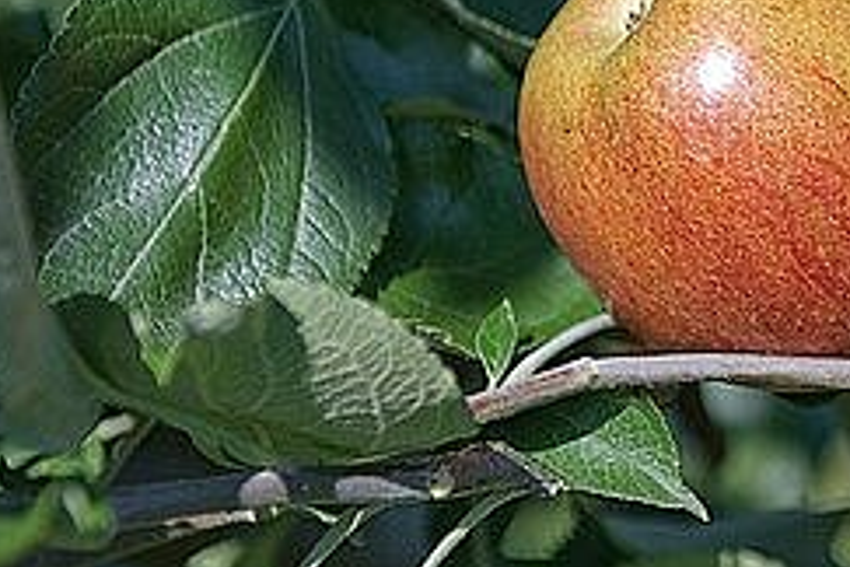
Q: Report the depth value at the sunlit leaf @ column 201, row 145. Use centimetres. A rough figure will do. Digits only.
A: 63
